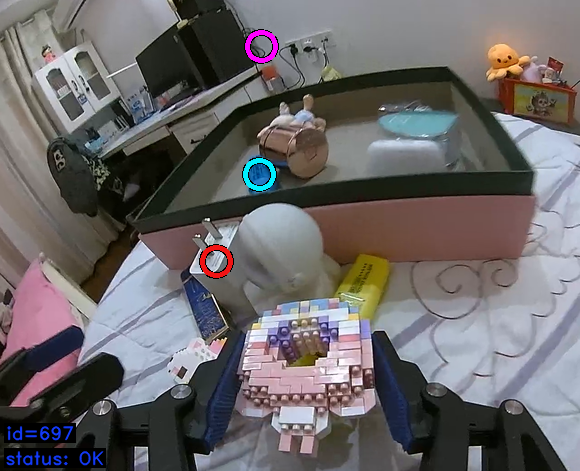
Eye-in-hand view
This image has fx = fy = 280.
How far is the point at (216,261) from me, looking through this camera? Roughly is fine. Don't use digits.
one hundred forty-nine millimetres

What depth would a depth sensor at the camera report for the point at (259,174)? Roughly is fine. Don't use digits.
two hundred sixty millimetres

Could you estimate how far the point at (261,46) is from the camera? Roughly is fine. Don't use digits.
one thousand two hundred thirty-five millimetres

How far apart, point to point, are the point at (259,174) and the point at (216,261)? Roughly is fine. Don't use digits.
one hundred thirty-two millimetres

